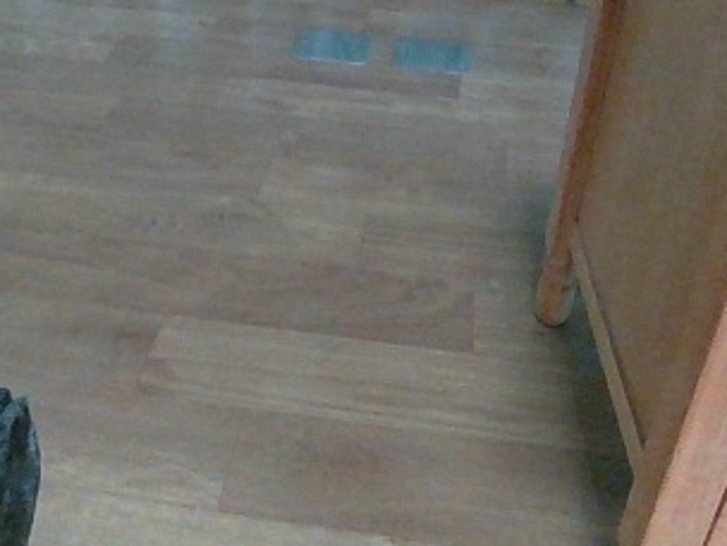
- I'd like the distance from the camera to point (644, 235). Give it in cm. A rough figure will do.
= 68
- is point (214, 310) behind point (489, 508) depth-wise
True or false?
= True.
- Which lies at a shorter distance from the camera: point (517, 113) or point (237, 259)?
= point (237, 259)
